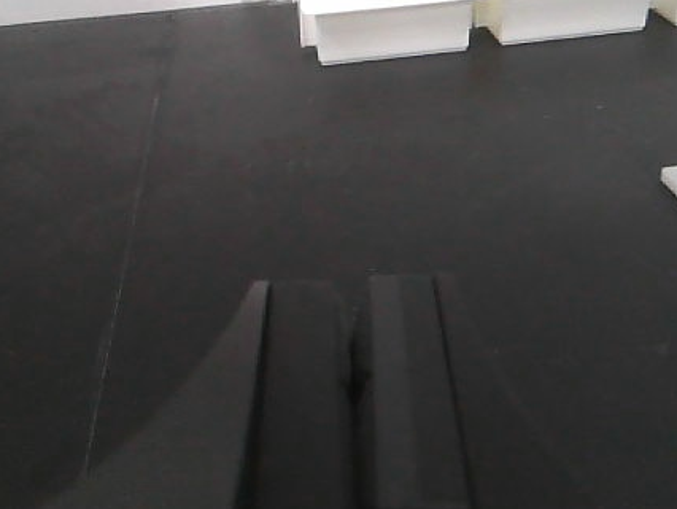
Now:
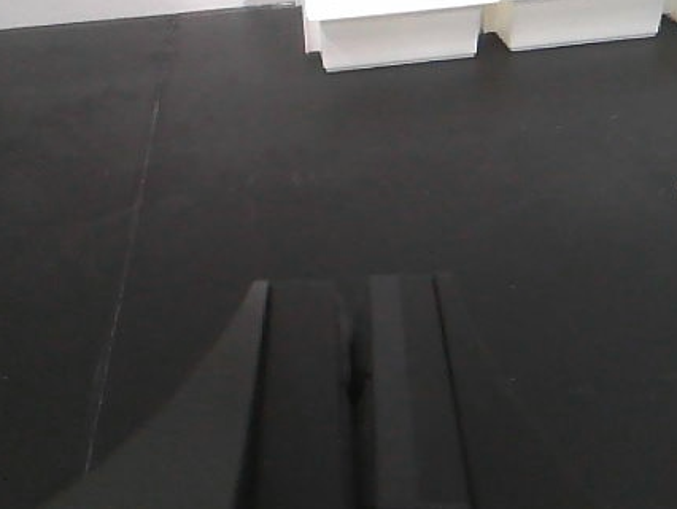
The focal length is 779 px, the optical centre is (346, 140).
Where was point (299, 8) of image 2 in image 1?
[295, 4]
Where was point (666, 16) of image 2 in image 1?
[653, 11]
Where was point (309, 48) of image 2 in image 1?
[304, 42]
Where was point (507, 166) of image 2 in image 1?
[496, 154]
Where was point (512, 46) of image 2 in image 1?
[503, 40]
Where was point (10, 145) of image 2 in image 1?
[14, 136]
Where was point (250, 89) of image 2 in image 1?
[247, 82]
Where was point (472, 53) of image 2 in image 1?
[464, 46]
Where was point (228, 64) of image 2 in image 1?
[225, 58]
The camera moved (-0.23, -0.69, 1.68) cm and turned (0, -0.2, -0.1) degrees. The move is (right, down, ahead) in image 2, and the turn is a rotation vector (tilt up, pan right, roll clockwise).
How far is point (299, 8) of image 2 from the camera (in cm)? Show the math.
In image 1: (295, 4)
Lens distortion: small
Corrected for the turn = (295, 4) rotated by (0, 0.2, 0.1) degrees = (298, 4)
Shift in y = 4 - 8 = -4 px, too small to triangulate
Estimated depth ≈ 80.0 cm
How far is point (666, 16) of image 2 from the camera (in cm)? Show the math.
In image 1: (653, 11)
Lens distortion: small
Corrected for the turn = (653, 11) rotated by (0, 0.2, 0.1) degrees = (656, 11)
Shift in x = 656 - 666 = -10 px
Pixels from centre = 656 - 346 = 310 px
Depth = (focal length × move right - pixels from centre × move ahead) / shift = (779 × (-0.23) - 310 × 1.68) / (-10) = (-179.17 - 520.8) / (-10) = -699.97 / (-10) = 70.0 cm
